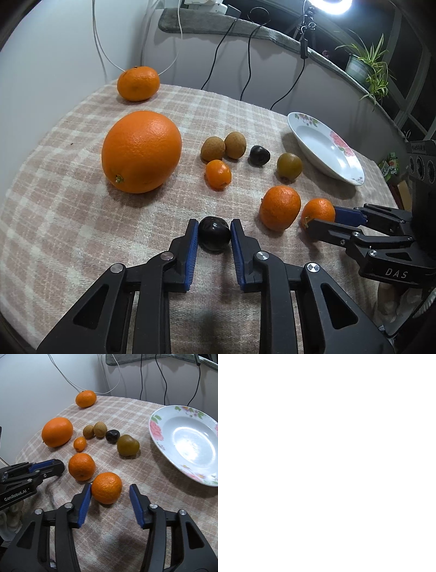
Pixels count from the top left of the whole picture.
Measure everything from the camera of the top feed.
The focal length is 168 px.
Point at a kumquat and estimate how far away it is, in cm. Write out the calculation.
Position in the image: (218, 174)
Edge pixels: (211, 161), (225, 187)
Apparent span = √((225 − 211)² + (187 − 161)²) = 30 px
Actual span ≈ 2.8 cm
Distance from the camera = focal length × actual span / apparent span = 168 × 2.8 / 30 = 15.7 cm
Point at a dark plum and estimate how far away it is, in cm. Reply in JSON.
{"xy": [214, 236], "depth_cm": 11.0}
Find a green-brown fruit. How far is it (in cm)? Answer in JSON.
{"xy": [289, 166], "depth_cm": 17.8}
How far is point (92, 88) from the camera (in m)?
0.226
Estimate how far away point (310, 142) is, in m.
0.271
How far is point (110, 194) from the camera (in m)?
0.123
